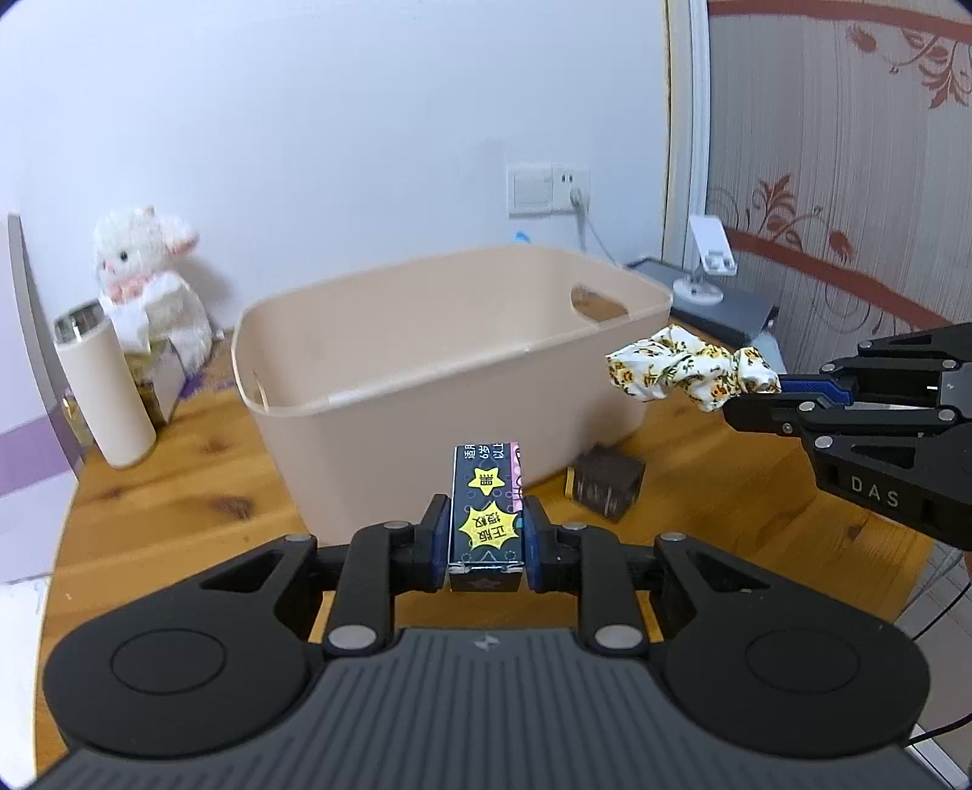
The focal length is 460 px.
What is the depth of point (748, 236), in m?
0.788
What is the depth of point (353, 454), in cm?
22.0
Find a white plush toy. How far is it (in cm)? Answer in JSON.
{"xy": [146, 280], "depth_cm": 42.0}
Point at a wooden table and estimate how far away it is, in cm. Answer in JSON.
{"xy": [183, 487], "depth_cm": 31.7}
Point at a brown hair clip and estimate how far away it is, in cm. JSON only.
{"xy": [608, 487], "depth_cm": 27.5}
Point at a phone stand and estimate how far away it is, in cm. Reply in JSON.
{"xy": [708, 262], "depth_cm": 67.1}
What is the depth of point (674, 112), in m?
0.768
